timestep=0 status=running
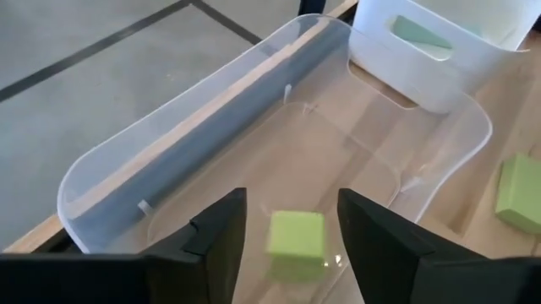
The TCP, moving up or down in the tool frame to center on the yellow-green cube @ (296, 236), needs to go 4.5cm down.
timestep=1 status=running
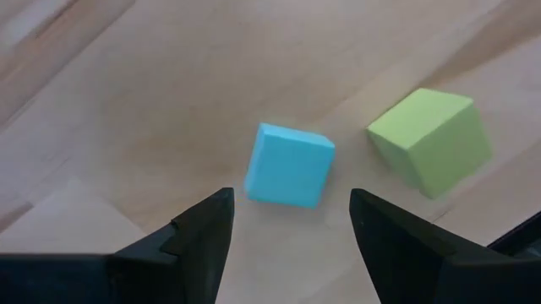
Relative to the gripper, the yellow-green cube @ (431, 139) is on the right.
